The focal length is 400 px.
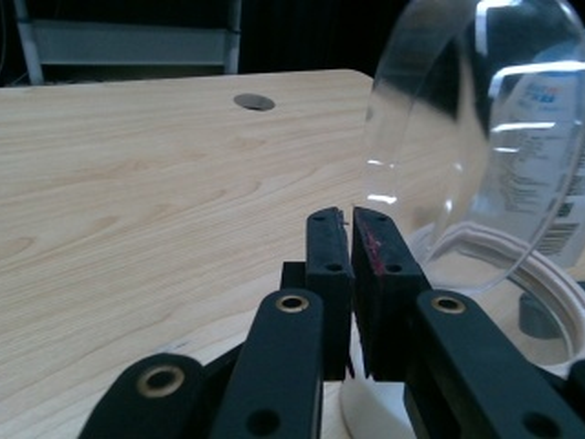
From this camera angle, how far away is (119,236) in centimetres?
26.3

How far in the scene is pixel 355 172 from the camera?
1.255 ft

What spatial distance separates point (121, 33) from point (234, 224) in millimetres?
1442

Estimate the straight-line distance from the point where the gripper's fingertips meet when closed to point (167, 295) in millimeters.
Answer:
152

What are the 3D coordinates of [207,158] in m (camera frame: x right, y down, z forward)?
(-0.076, -0.055, 0.358)

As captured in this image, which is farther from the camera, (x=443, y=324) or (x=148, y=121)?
(x=148, y=121)

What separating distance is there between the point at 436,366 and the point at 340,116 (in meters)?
0.453

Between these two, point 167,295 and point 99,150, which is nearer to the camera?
point 167,295

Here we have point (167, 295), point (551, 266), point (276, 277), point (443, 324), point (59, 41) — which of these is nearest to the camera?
point (443, 324)

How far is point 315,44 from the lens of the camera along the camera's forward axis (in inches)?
61.43

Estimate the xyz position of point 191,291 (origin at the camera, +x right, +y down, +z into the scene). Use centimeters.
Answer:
(-6.0, 4.3, 23.8)

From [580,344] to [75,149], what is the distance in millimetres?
358

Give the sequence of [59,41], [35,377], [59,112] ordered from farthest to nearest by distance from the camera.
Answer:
1. [59,41]
2. [59,112]
3. [35,377]

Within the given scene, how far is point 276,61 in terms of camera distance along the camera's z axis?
1773 mm

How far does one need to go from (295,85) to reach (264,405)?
1.770 ft

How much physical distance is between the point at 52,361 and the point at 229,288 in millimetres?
96

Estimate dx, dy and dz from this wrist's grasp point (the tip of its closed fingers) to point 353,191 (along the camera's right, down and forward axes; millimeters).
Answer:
(41, -33, 243)

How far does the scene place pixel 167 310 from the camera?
0.225 m

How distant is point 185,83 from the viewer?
1.580 feet

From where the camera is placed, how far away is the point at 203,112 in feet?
1.408

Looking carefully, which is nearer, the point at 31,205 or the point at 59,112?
the point at 31,205

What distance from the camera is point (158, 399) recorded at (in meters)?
0.052

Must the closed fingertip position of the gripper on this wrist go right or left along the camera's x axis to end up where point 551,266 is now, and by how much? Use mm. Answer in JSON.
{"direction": "right", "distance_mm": 93}

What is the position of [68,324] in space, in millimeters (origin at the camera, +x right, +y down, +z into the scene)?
(-115, 54, 208)

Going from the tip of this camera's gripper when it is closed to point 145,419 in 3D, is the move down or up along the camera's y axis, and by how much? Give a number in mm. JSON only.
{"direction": "down", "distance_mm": 17}

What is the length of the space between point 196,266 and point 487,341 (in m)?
0.215

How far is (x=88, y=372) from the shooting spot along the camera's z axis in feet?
0.624
